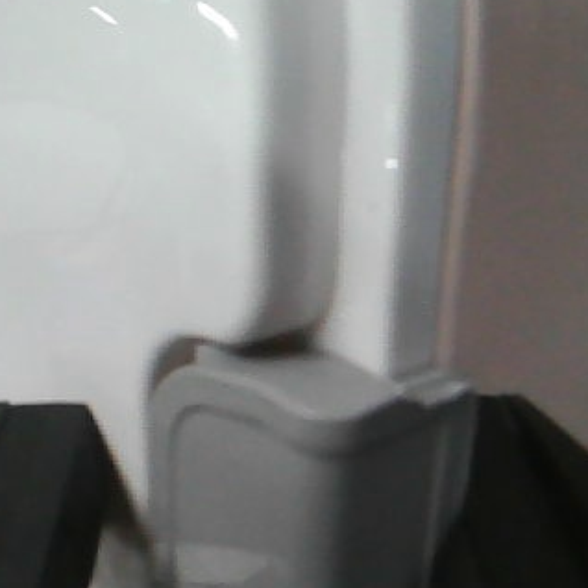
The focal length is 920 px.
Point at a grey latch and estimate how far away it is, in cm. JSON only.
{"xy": [307, 474], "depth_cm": 8.3}
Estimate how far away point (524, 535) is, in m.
0.086
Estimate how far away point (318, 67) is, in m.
0.083
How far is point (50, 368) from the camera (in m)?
0.120
